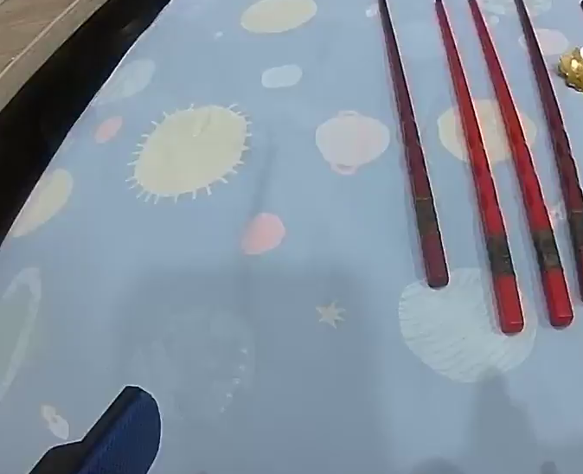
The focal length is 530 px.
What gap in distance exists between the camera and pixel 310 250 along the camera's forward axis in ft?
0.688

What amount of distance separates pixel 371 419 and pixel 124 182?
0.566ft

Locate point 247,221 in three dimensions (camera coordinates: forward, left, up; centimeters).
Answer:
(22.7, 1.9, 0.6)

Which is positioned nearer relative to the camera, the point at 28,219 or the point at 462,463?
the point at 462,463

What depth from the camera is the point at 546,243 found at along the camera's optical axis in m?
0.183

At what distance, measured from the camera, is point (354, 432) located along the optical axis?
0.160 meters

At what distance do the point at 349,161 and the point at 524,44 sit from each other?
0.135m

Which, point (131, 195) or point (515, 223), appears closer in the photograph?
point (515, 223)

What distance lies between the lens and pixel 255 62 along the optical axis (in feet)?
1.009

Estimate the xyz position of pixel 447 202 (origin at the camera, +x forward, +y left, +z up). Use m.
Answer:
(0.210, -0.063, 0.014)

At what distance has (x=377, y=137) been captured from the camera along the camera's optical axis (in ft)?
0.797

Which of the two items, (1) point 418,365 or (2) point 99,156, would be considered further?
(2) point 99,156

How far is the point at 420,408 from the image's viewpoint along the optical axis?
16.0 cm

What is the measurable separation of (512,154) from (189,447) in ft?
0.585

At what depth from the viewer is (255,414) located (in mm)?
171

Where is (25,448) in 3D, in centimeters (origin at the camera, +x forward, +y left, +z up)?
(18.0, 10.8, -8.2)

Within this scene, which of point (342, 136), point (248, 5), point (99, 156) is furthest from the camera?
point (248, 5)

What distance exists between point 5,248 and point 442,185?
0.737ft

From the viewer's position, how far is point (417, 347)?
17.3 cm

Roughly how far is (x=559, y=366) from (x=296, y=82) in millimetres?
201

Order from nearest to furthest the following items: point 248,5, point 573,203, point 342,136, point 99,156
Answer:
1. point 573,203
2. point 342,136
3. point 99,156
4. point 248,5

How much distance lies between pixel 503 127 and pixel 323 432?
0.528 feet

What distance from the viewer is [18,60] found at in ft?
0.989
